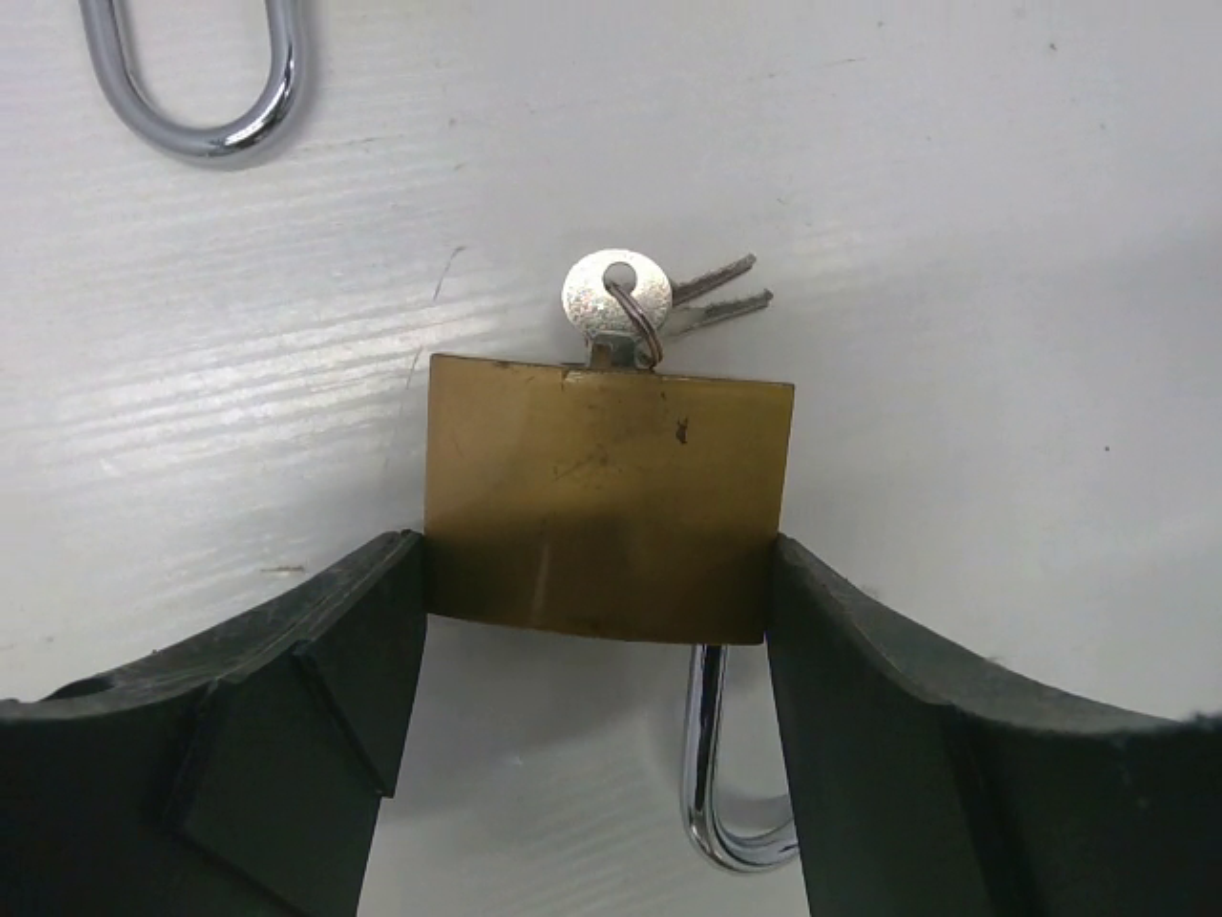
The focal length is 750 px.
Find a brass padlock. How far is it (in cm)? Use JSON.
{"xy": [604, 495], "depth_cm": 13.1}
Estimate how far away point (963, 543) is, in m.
0.18
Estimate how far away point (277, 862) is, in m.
0.08
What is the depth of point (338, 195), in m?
0.15
